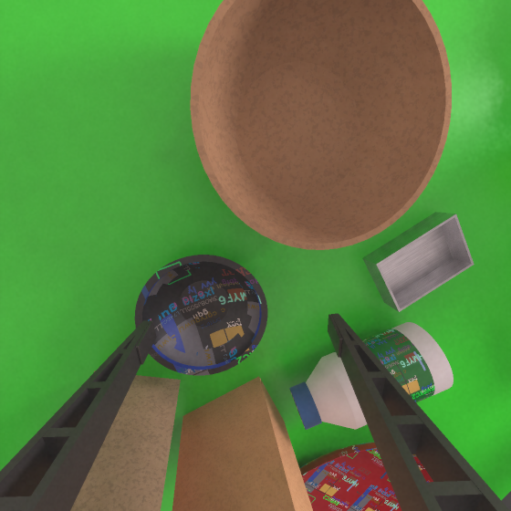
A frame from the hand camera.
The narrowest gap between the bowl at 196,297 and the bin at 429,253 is 86 millimetres.
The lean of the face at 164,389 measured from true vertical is 0°.
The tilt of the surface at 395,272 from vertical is 90°.
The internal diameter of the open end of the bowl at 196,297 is 77 millimetres.
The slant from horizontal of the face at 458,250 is 90°.
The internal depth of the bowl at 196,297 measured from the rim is 24 millimetres.
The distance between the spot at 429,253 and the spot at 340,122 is 129 millimetres.
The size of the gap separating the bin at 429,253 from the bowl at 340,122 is 41 millimetres.
